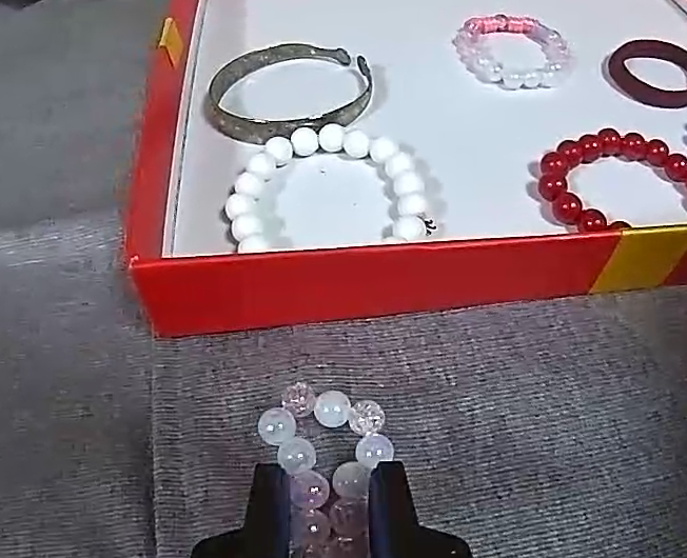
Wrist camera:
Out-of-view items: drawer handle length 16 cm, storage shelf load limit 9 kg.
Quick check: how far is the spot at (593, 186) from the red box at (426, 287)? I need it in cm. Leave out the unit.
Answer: 7.8
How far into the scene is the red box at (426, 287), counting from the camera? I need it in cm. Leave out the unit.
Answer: 16.4
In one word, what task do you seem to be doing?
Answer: Sorting
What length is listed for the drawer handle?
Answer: The drawer handle is listed as 16 cm long.
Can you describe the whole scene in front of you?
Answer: My black gripper is holding a bracelet of pale, translucent beads over a grey cloth surface. Ahead of it is a shallow red box with yellow patches and a white inside, holding several bracelets. Among them are a white beaded one, a red beaded one, a pink and clear one, a dark ring and an open metallic bangle.
